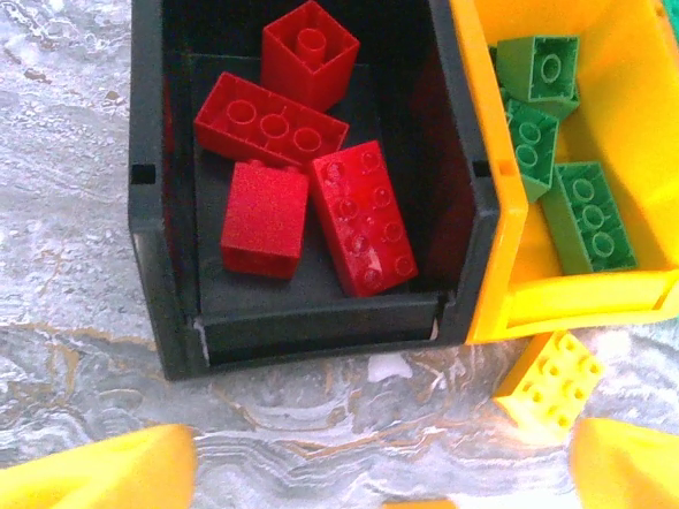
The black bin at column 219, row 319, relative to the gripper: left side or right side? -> left
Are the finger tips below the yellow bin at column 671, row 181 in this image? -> yes
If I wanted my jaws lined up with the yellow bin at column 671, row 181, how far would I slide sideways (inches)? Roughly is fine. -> right 6
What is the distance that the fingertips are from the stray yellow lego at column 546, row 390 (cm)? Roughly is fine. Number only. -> 14
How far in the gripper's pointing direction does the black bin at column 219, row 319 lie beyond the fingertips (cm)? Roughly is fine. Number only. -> 7
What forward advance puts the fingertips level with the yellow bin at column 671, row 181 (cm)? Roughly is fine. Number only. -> 15
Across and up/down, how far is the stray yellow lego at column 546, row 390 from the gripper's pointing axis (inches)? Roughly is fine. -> right 3; down 3
